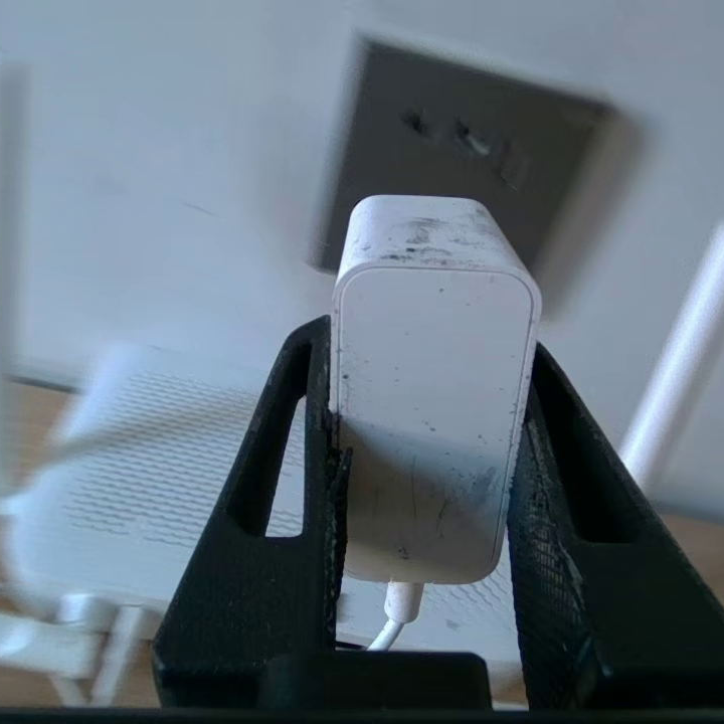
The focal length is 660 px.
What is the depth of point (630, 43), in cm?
21.9
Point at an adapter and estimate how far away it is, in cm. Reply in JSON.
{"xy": [431, 392], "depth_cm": 9.7}
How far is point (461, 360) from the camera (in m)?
0.095
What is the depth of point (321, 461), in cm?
9.5
